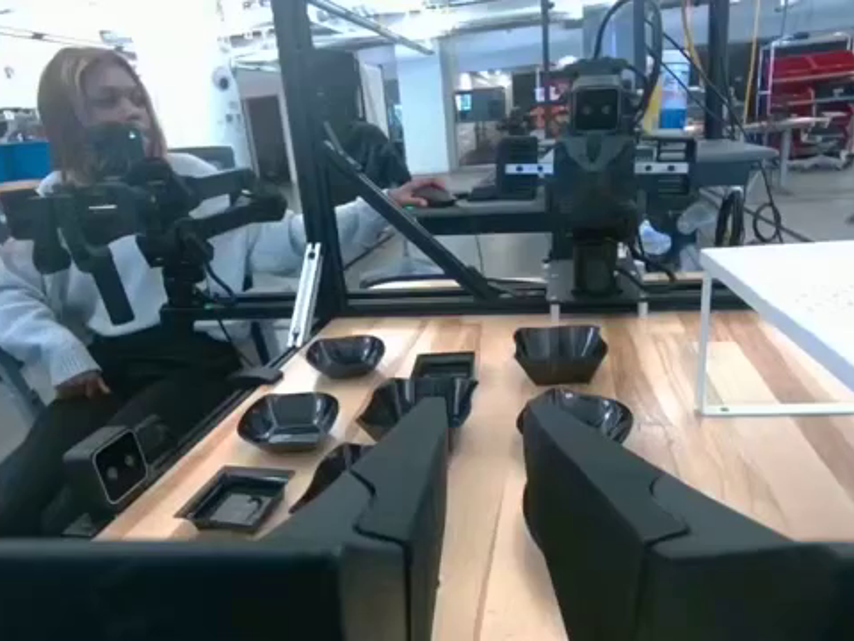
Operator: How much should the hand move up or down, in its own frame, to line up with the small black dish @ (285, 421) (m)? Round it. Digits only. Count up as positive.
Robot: -0.21
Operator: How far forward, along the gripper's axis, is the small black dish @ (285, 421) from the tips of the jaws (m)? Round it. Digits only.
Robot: 0.36
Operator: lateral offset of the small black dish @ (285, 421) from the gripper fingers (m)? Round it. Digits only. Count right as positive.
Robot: -0.14
